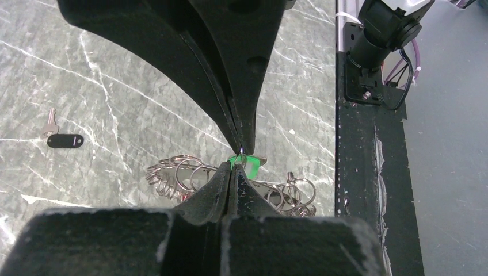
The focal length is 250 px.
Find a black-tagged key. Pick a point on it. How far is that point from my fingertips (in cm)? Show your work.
Where the fingertips would meet: at (233, 168), depth ≈ 14.9 cm
Black-tagged key: at (60, 141), depth ≈ 36.5 cm
Ahead = object depth - fingertip depth = 36.5 - 14.9 = 21.6 cm
Right of the fingertips ≈ -26.6 cm
Down from the fingertips ≈ -1.5 cm
Straight-line distance = √(ahead² + right² + down²) = √(21.6² + (-26.6)² + (-1.5)²) = 34.3 cm
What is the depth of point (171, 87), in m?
0.43
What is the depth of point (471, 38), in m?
0.54
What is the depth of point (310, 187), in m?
0.37
